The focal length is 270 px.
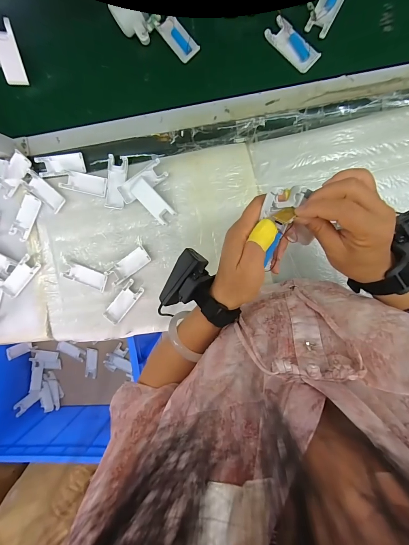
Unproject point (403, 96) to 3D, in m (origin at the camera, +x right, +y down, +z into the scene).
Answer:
(0.346, -0.306, 0.464)

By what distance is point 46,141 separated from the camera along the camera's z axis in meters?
0.574

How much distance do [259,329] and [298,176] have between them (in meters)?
0.361

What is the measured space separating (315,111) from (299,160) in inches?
3.49

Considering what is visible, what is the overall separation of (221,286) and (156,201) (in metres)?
0.315

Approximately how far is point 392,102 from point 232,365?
0.537 m

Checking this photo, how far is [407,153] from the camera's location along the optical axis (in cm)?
47.4

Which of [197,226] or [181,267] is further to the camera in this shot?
[197,226]

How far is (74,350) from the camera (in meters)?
0.917

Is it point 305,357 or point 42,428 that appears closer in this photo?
point 305,357

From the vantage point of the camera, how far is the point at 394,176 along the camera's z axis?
1.599ft

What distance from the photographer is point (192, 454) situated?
0.643ft

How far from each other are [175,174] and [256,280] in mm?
347

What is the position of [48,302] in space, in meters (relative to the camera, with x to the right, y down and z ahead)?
(-0.357, 0.068, 0.609)

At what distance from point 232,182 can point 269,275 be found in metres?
0.197

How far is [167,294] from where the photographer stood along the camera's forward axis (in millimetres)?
317

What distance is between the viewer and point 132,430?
0.246 m

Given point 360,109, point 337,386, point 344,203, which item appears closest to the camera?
point 337,386

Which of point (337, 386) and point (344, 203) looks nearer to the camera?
point (337, 386)

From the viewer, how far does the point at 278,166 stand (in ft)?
1.688

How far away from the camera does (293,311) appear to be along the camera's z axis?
0.300 m

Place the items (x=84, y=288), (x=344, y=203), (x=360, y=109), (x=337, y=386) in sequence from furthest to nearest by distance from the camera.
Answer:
1. (x=84, y=288)
2. (x=360, y=109)
3. (x=344, y=203)
4. (x=337, y=386)
